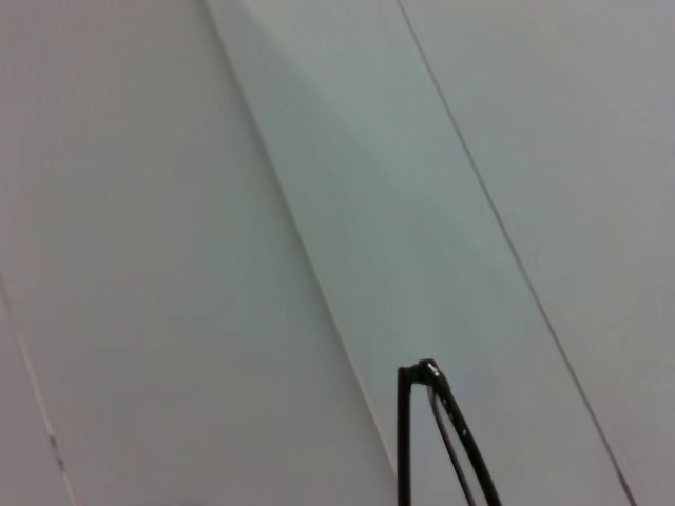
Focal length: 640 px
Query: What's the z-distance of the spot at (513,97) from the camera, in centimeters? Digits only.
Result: 62.2
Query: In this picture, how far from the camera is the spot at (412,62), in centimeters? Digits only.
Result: 65.2
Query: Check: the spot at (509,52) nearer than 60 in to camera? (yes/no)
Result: yes
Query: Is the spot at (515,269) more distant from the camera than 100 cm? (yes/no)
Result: no
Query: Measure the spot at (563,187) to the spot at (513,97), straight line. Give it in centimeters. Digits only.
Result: 10.1
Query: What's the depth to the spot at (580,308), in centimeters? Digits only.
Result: 59.2
